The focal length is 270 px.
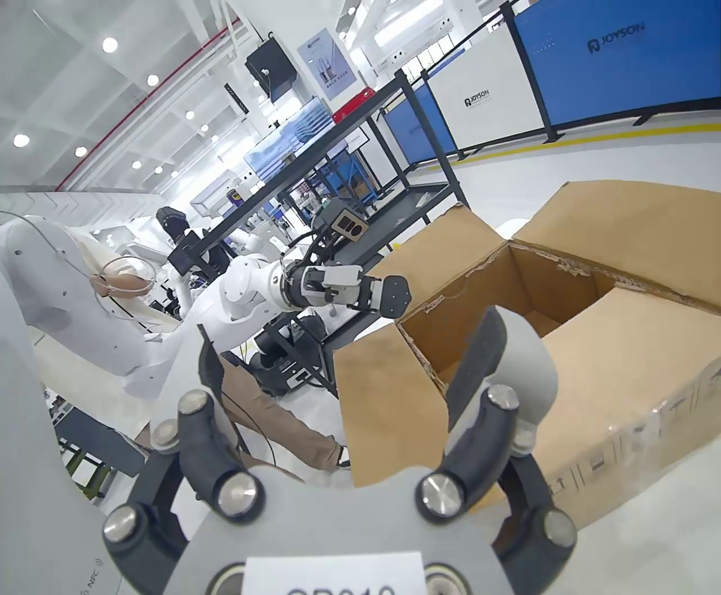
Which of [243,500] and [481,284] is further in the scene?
[481,284]

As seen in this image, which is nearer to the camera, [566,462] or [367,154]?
[566,462]

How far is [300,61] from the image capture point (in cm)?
332.8

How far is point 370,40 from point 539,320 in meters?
5.453

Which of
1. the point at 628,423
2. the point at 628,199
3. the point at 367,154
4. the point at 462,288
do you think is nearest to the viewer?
the point at 628,423

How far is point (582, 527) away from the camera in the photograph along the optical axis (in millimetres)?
255

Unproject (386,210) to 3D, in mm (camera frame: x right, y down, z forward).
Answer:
(128, -341, 1089)

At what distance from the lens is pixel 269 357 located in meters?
1.653

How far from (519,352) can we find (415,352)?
32.3cm

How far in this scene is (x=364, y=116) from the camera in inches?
29.86

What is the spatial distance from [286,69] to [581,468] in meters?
4.629

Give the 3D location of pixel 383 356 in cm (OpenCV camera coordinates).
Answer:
(4.2, 9.0, 40.0)

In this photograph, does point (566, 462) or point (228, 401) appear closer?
point (566, 462)

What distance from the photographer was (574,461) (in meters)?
0.195

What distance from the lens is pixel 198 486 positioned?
61 mm

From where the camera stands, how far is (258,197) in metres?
0.737

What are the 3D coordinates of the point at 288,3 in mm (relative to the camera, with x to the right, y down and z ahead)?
(-808, -3610, 3034)

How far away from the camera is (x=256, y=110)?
4.313 metres

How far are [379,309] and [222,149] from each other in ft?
18.312

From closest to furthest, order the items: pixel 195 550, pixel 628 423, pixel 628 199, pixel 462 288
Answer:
pixel 195 550 → pixel 628 423 → pixel 628 199 → pixel 462 288

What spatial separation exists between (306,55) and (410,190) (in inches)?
140.35

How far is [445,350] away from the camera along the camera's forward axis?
514mm
